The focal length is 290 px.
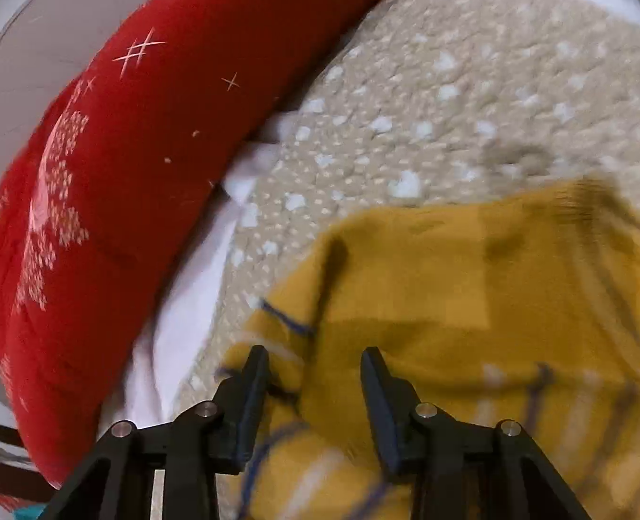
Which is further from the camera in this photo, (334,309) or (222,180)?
(222,180)

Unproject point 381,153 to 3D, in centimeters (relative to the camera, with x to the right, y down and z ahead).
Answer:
(3.6, -6.2, 15.8)

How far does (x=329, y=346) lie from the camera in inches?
4.67

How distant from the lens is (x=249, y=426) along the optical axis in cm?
7.3

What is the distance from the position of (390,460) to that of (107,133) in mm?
235

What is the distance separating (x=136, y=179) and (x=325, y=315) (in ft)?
0.533

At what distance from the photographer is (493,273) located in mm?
100

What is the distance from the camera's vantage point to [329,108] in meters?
0.187

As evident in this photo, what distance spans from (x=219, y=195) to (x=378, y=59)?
6.92 inches

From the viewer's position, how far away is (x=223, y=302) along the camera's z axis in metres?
0.186

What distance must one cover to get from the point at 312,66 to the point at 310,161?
11.5cm

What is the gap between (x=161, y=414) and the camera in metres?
0.208

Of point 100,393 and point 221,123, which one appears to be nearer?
point 221,123

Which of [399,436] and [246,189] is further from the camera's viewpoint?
[246,189]

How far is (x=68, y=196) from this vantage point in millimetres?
155

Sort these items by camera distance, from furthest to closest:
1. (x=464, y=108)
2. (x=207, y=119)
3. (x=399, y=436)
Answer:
(x=207, y=119) > (x=464, y=108) > (x=399, y=436)

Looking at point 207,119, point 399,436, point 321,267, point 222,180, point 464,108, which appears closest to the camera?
point 399,436

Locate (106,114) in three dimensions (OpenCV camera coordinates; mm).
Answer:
(-147, -105, 144)

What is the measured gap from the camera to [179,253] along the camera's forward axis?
25.1cm

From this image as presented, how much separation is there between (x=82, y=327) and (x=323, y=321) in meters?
0.221

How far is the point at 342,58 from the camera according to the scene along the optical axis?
20.0 cm

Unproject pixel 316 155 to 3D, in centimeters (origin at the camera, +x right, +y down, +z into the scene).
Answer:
(-0.2, -6.7, 17.9)

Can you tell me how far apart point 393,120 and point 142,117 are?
6.46 inches
